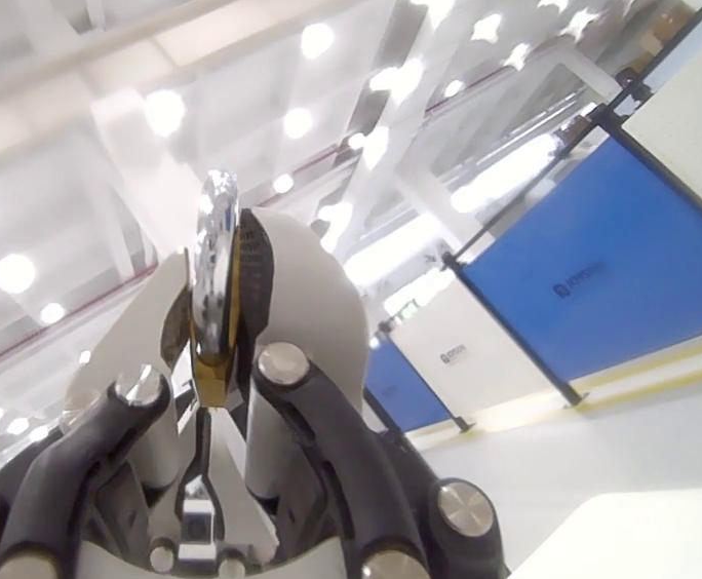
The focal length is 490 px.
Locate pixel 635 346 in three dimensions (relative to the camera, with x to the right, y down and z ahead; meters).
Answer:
(1.526, 0.310, 3.110)

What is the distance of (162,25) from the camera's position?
8.382 feet

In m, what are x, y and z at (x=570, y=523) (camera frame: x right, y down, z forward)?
(0.271, 0.296, 0.710)

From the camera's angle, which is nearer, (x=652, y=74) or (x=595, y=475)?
(x=652, y=74)

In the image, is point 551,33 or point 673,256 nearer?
point 673,256

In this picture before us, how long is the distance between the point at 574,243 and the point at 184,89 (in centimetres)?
249.0

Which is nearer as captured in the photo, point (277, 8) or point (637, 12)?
point (277, 8)

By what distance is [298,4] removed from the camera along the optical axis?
2844 mm

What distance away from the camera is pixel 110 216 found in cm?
353.1

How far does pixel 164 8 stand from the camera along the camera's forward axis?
267.5cm

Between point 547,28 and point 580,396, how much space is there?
3.764 m

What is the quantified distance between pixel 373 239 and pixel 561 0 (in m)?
2.976

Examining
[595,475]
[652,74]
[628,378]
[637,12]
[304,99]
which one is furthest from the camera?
[637,12]

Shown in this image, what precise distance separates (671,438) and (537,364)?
1.278 metres

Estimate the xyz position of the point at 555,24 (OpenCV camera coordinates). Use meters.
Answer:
(2.032, -2.654, 5.315)

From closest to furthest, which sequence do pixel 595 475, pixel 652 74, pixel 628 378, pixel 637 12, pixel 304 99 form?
pixel 652 74, pixel 595 475, pixel 628 378, pixel 304 99, pixel 637 12

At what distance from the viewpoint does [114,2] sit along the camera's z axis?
2.418 meters

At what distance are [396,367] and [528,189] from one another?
2.189m

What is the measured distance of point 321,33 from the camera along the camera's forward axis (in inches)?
136.33

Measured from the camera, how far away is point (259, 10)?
2766 mm

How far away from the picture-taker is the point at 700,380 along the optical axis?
2650 millimetres

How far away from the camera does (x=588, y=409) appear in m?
3.363

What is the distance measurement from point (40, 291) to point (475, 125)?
4.852m
